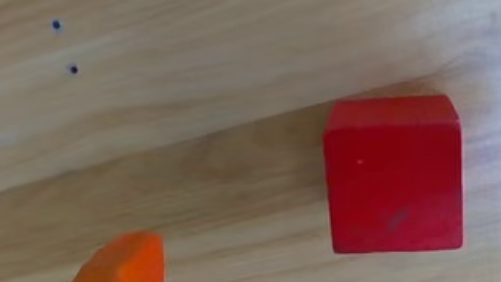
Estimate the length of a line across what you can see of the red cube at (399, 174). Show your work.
Physical size: about 3.9 cm
Endpoints: (326, 178), (462, 171)
Size in pixels = sqrt((462 - 326)^2 + (178 - 171)^2) = 136 px
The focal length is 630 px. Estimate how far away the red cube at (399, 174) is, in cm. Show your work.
Depth = focal length * physical size / size in pixels = 630 * 3.9 / 136 = 18.1 cm
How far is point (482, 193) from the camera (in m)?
0.225
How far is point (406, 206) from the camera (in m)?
0.186
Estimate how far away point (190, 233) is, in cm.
24.4
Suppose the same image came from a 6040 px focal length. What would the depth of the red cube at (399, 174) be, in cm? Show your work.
Depth = focal length * physical size / size in pixels = 6040 * 3.9 / 136 = 173.2 cm
